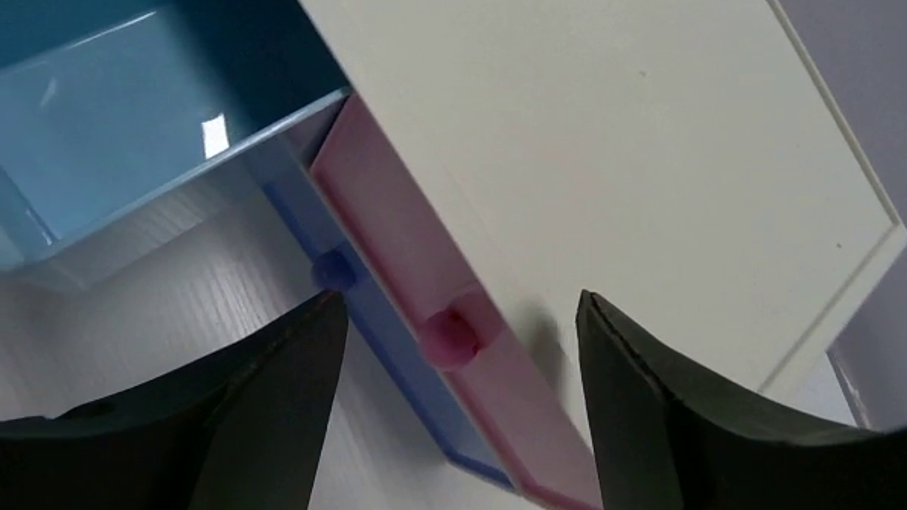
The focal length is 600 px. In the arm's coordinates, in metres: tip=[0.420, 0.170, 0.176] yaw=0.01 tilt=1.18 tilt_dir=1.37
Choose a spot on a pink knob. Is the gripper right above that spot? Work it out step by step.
Pink knob: pixel (448, 344)
Going straight down, the gripper lands at: (459, 306)
Offset right in the picture ≈ 0.011 m
Offset up in the picture ≈ -0.007 m
Picture right, in the arm's axes = (cos(yaw), sin(yaw)) = (cos(0.01), sin(0.01)) = (1.000, 0.010)
Picture up, in the arm's axes = (-sin(yaw), cos(yaw)) = (-0.010, 1.000)
Move = offset right * picture right + offset up * picture up = 0.011 * (1.000, 0.010) + (-0.007) * (-0.010, 1.000) = (0.011, -0.007) m
New position = tip + move = (0.420, 0.170) + (0.011, -0.007) = (0.431, 0.163) m
Distance to move = sqrt(0.011^2 + (-0.007)^2) = 0.013 m
Lined up (within 0.02 m)? 0.013 < 0.02, so yes
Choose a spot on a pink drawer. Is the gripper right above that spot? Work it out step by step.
Pink drawer: pixel (395, 230)
Going straight down, the gripper lands at: (459, 306)
Offset right in the picture ≈ -0.007 m
Offset up in the picture ≈ 0.027 m
Picture right, in the arm's axes = (cos(yaw), sin(yaw)) = (cos(0.01), sin(0.01)) = (1.000, 0.010)
Picture up, in the arm's axes = (-sin(yaw), cos(yaw)) = (-0.010, 1.000)
Move = offset right * picture right + offset up * picture up = -0.007 * (1.000, 0.010) + 0.027 * (-0.010, 1.000) = (-0.007, 0.027) m
New position = tip + move = (0.420, 0.170) + (-0.007, 0.027) = (0.413, 0.197) m
Distance to move = sqrt((-0.007)^2 + 0.027^2) = 0.028 m
Lined up (within 0.02 m)? 0.028 >= 0.02, so no
